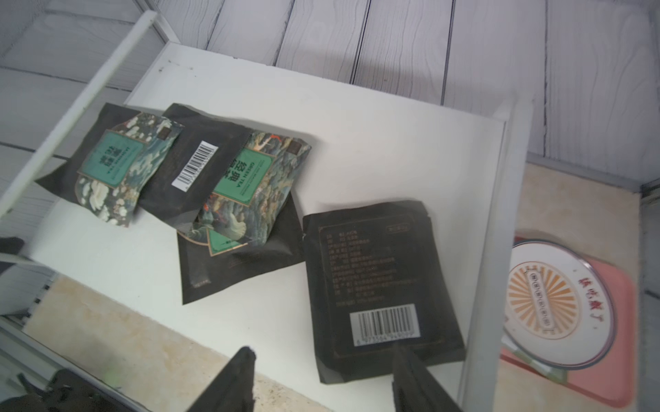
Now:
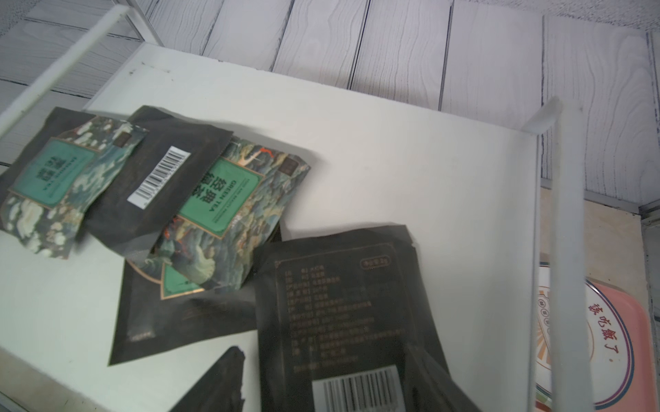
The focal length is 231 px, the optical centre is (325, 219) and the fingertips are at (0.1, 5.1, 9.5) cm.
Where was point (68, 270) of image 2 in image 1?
[130, 235]
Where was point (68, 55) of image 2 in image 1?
[113, 58]
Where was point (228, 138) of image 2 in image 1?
[247, 134]
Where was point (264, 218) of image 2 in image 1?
[279, 188]
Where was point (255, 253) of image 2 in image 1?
[274, 215]
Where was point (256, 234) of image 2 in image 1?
[274, 201]
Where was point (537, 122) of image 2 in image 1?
[502, 111]
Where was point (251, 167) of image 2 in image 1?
[264, 150]
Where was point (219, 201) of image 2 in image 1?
[243, 179]
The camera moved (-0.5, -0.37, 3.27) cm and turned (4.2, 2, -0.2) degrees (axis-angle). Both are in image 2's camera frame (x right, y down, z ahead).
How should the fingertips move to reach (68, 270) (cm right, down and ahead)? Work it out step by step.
In image 1: (130, 235)
Lens distortion: small
Without the rotation = (130, 235) rotated by (-4.2, -2, 0.2) degrees = (114, 252)
Parallax in x = 114 - 68 = 46 px
Pixels from centre = 114 - 325 = -211 px
Depth = (focal length · move right - pixels from centre · move ahead) / parallax = (231 · (-0.5) - (-211) · 3.27) / 46 = (-115.5 - (-689.97)) / 46 = 574.47 / 46 = 12.5 cm
Right of the camera ≈ -13.9 cm
Down from the camera ≈ 2.5 cm
From the fingertips = (right, down, depth) - fingertips = (-13.9, 2.5, 12.5) - (0.1, 5.1, 9.5) = (-14.0, -2.6, 3.0) cm
Between the fingers? no
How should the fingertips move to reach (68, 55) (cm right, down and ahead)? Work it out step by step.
In image 1: (113, 58)
Lens distortion: small
Without the rotation = (113, 58) rotated by (-4.2, -2, 0.2) degrees = (109, 77)
Parallax in x = 109 - 68 = 41 px
Pixels from centre = 109 - 325 = -216 px
Depth = (focal length · move right - pixels from centre · move ahead) / parallax = (231 · (-0.5) - (-216) · 3.27) / 41 = (-115.5 - (-706.32)) / 41 = 590.82 / 41 = 14.4 cm
Right of the camera ≈ -16.0 cm
Down from the camera ≈ -9.6 cm
From the fingertips = (right, down, depth) - fingertips = (-16.0, -9.6, 14.4) - (0.1, 5.1, 9.5) = (-16.1, -14.7, 4.9) cm
Between the fingers? no
